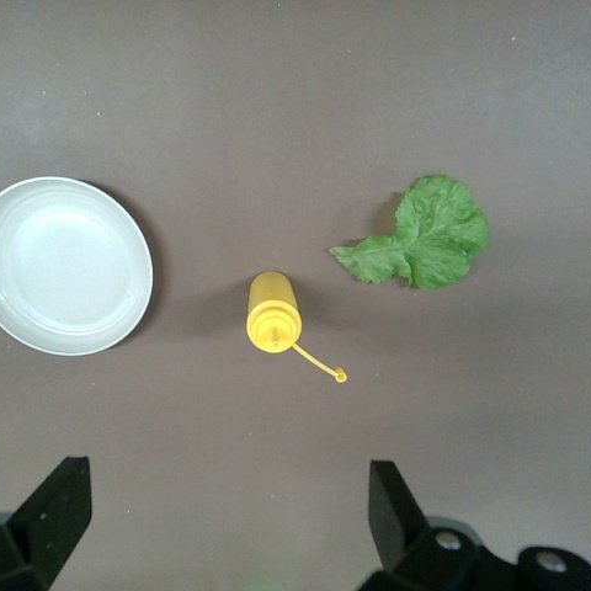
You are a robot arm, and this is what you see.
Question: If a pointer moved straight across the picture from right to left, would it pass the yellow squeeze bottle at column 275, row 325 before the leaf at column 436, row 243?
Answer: No.

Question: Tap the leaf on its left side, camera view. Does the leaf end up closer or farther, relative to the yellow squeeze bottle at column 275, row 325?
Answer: Farther.

